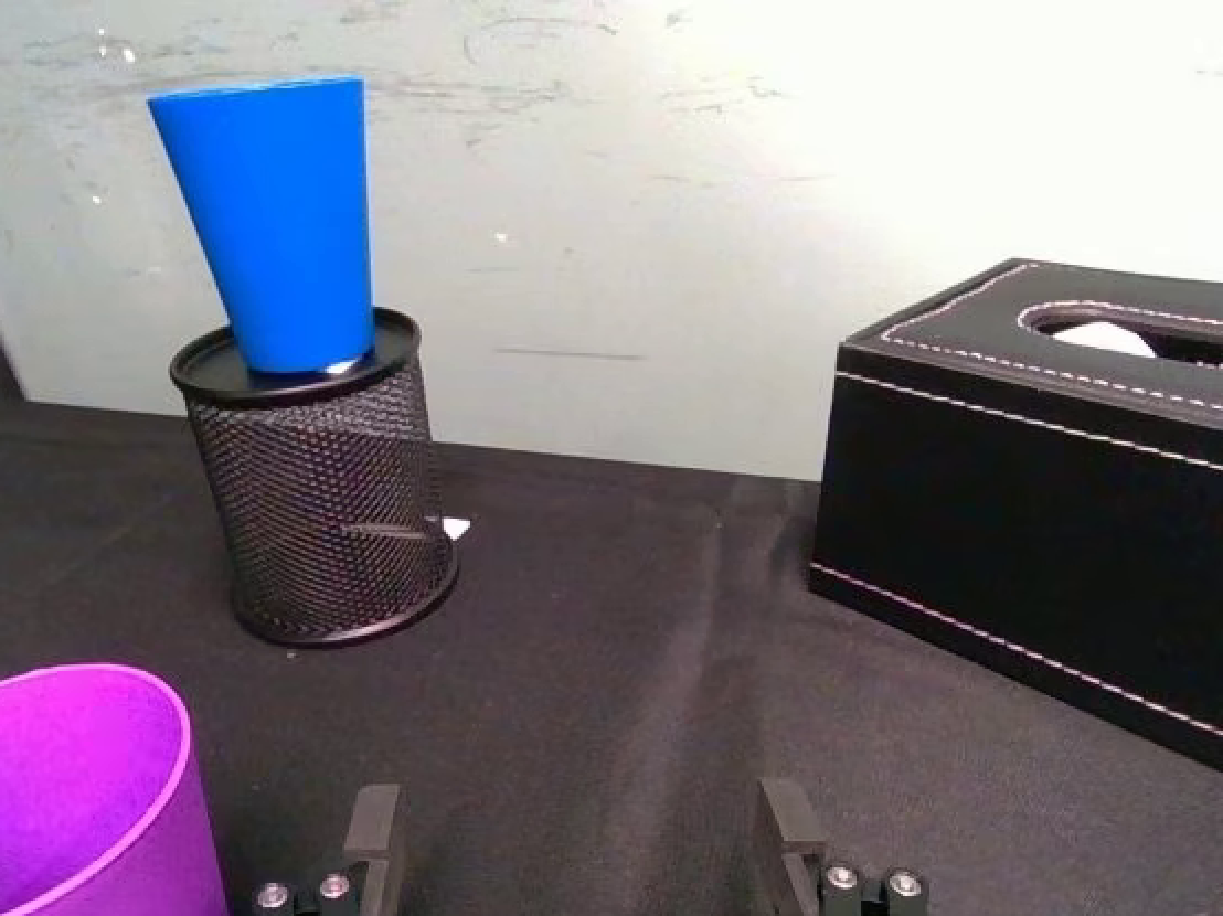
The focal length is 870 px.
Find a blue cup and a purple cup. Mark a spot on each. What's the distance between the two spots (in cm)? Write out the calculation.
Blue cup: pixel (268, 155), depth: about 23.9 cm
Purple cup: pixel (14, 861), depth: about 18.6 cm
Gap across the image: about 18.0 cm
Depth gap = 23.9 - 18.6 = 5.3 cm
Total distance = sqrt(gap across the image^2 + depth gap^2) = sqrt(18.0^2 + 5.3^2) = 18.8 cm
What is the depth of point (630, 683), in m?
0.282
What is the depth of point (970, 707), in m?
0.262
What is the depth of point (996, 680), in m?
0.271
